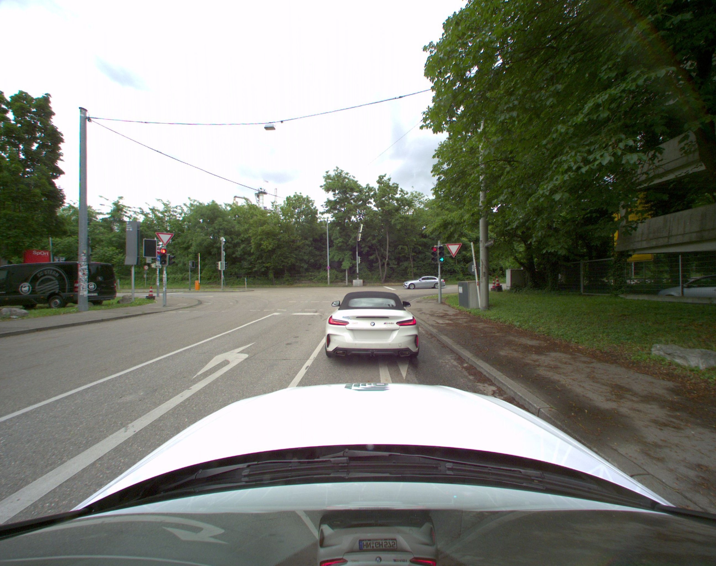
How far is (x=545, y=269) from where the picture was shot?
1928 cm

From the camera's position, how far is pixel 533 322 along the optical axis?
7.74m

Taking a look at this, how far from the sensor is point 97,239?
47021 millimetres

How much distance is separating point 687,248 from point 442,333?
1070cm

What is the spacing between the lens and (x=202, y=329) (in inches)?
328

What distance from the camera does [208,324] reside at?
943cm

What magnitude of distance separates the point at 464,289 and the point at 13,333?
50.9 ft

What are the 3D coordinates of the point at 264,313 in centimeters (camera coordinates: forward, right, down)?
(1216, -446, 142)

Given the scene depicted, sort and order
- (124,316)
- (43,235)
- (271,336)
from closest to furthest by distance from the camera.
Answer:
1. (271,336)
2. (124,316)
3. (43,235)

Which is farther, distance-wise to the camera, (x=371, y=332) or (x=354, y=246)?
(x=354, y=246)

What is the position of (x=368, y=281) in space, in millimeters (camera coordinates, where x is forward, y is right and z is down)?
(40884, 883, 26)

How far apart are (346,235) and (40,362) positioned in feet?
138

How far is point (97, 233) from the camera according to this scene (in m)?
43.5

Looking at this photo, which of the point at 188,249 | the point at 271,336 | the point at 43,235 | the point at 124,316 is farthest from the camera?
the point at 188,249

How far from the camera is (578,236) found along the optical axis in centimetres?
1906

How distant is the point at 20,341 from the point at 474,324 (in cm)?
1265

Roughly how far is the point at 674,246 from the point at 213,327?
56.9 feet

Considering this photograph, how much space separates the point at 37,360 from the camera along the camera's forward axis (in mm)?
5216

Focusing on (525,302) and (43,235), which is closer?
(525,302)

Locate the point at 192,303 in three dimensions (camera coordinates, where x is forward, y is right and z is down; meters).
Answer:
(17.70, -11.25, 1.42)

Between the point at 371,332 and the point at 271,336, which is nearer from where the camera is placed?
the point at 371,332

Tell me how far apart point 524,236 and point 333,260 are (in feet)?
93.2

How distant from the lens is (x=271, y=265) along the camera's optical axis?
1529 inches
